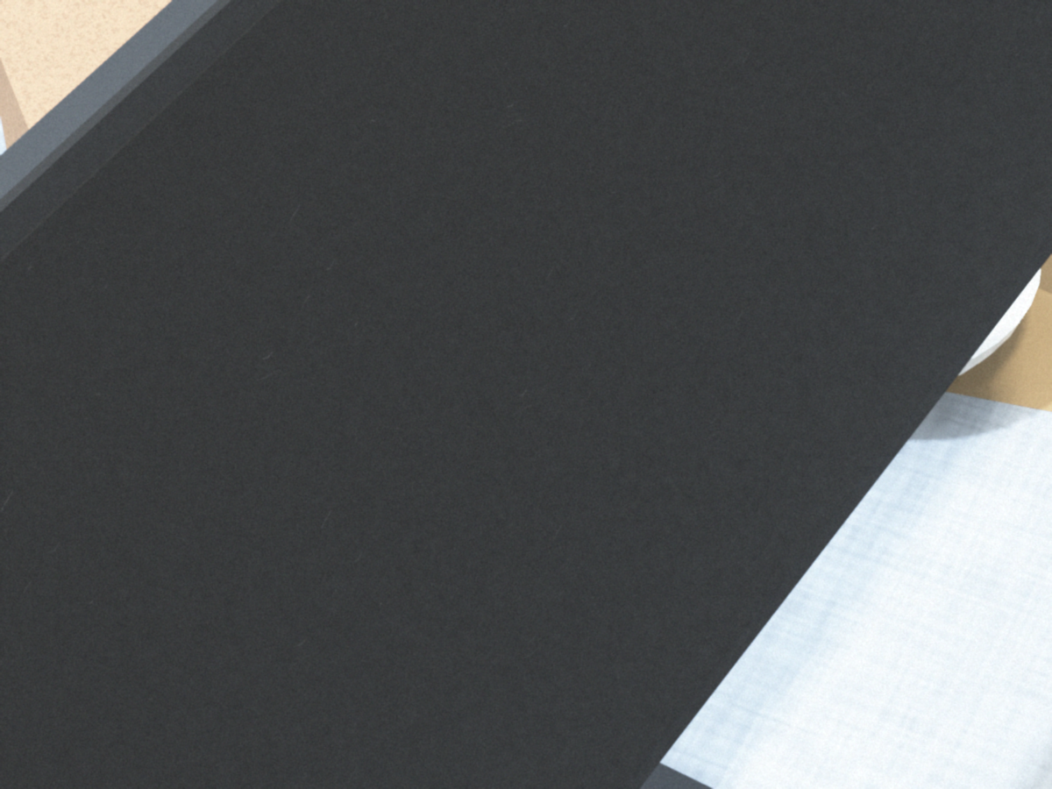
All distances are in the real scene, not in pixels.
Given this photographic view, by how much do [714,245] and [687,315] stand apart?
0.016 meters

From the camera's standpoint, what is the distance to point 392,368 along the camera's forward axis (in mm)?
626

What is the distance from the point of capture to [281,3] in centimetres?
54.0

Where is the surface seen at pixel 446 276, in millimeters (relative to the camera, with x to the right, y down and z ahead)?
(-15, -22, 631)

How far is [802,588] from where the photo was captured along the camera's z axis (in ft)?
3.332

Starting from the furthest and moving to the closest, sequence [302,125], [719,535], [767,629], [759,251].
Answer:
[767,629] > [719,535] > [759,251] > [302,125]

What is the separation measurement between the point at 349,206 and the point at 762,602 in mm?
304

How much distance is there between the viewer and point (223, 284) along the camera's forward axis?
0.559m

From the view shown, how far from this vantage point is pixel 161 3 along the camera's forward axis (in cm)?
109.5

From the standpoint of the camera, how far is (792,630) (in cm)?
100.4

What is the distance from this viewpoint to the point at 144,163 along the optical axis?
52.3 centimetres

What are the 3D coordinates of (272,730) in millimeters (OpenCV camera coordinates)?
(-48, 64, 641)

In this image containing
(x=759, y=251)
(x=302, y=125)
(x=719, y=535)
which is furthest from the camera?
(x=719, y=535)

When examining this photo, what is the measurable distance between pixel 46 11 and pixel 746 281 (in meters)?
0.399

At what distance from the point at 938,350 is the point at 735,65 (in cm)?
21.7

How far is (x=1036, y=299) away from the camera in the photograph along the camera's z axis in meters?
1.099

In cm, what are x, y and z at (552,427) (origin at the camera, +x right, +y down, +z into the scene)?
(0.6, 0.7, 70.2)

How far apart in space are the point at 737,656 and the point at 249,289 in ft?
1.066

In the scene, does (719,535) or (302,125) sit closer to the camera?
(302,125)

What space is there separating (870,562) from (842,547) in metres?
0.010

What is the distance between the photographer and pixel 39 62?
107.5cm

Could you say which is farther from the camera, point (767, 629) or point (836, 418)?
point (767, 629)
